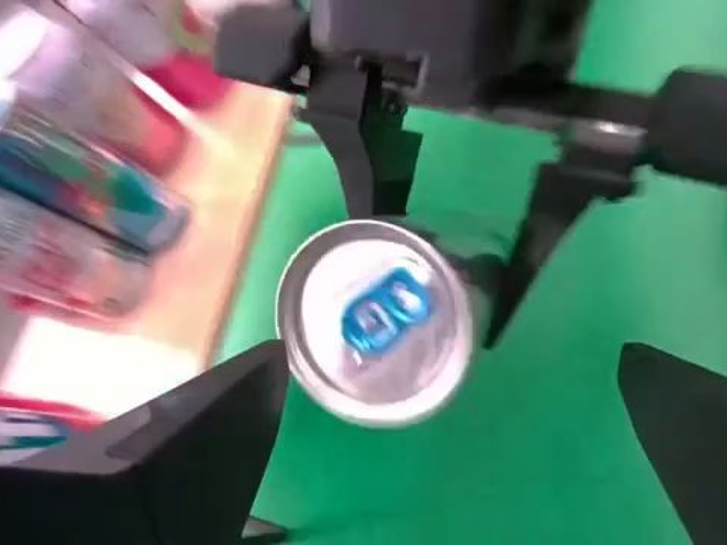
**Locate a slim can and estimate the distance from the camera (m).**
(376, 318), 0.129 m

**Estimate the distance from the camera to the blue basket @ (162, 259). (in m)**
Can't see any blue basket.

**Report the depth value at the surface at (246, 209). (in m)**
~0.362 m.

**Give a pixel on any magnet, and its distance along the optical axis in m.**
Not in frame.

**distance the surface at (205, 211) and the surface at (208, 96)
(in m)**
~0.107 m.

